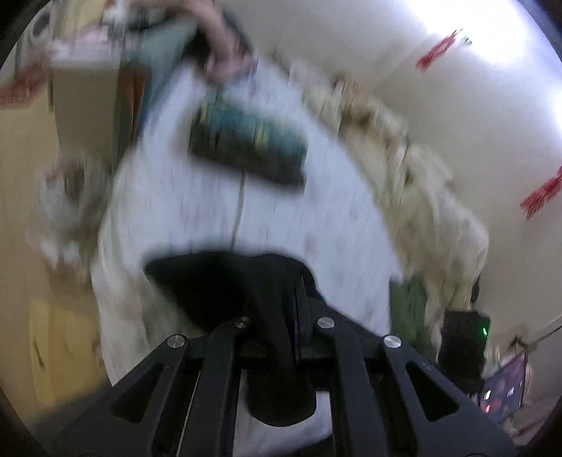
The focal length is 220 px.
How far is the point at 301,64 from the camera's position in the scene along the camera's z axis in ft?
3.945

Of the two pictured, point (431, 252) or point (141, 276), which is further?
point (431, 252)

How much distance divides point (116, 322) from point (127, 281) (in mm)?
70

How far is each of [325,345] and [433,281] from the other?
88.6 cm

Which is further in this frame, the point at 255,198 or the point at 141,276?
the point at 255,198

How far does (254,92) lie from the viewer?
2.676 feet

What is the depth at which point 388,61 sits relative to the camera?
1232mm

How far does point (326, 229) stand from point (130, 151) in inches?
21.56

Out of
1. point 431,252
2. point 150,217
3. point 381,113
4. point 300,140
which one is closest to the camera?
point 150,217

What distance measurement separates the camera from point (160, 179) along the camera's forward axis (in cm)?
38.0

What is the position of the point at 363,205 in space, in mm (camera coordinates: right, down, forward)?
(318, -80, 805)

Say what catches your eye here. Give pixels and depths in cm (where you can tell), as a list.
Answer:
- black pants (224, 281)
- white flowered sheet (281, 218): 54.1 cm
- cream duvet (421, 183): 77.2 cm

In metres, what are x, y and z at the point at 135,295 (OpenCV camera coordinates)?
(-0.226, 0.106, 0.265)

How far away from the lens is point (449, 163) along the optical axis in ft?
3.274

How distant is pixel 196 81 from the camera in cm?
61.3

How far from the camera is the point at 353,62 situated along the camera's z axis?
1252 millimetres

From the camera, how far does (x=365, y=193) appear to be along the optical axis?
2.880 ft

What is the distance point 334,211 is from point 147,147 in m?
0.556
